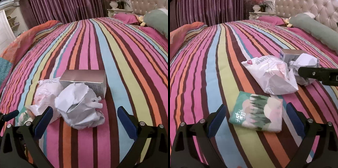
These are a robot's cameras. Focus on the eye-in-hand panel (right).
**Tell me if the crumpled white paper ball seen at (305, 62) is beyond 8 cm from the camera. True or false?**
True.

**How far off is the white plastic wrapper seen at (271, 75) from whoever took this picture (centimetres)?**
10.5

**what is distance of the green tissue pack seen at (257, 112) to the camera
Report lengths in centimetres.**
8.1

